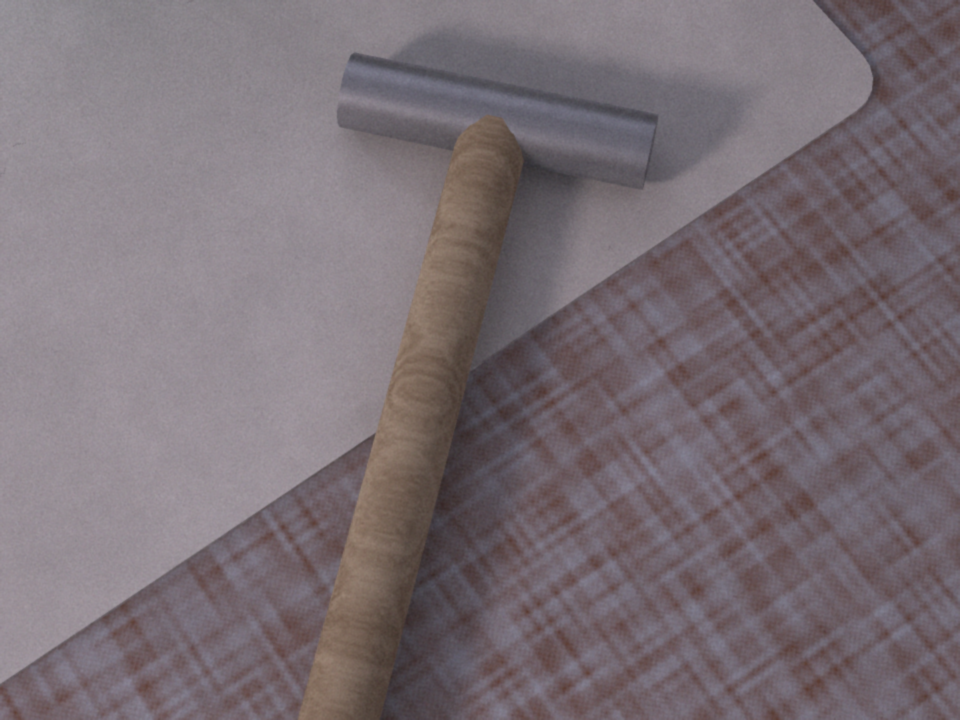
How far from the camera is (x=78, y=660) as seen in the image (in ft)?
2.103

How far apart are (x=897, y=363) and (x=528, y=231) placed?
0.445 ft

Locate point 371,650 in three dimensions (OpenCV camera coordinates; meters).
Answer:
(-0.034, 0.090, 0.615)

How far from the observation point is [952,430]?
0.669m

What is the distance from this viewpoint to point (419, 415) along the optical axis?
643 millimetres

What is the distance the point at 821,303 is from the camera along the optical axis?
68.7cm

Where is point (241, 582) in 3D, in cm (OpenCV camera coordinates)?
(-7.8, 7.3, 65.1)

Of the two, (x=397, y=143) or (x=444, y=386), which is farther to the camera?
(x=397, y=143)

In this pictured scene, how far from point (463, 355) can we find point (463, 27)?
0.461ft

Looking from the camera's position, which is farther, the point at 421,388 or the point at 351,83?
the point at 351,83

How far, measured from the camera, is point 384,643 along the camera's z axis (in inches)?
24.34

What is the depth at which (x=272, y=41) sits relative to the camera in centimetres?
72.6

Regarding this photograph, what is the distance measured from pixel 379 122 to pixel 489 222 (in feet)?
0.187

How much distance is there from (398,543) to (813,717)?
144mm

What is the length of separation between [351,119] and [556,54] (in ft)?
0.272

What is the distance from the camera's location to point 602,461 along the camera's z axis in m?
0.666

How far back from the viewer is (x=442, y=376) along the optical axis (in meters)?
0.649

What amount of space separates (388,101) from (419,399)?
0.368ft

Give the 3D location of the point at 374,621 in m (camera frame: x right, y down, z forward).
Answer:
(-0.033, 0.082, 0.618)

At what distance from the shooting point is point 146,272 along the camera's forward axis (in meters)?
0.691
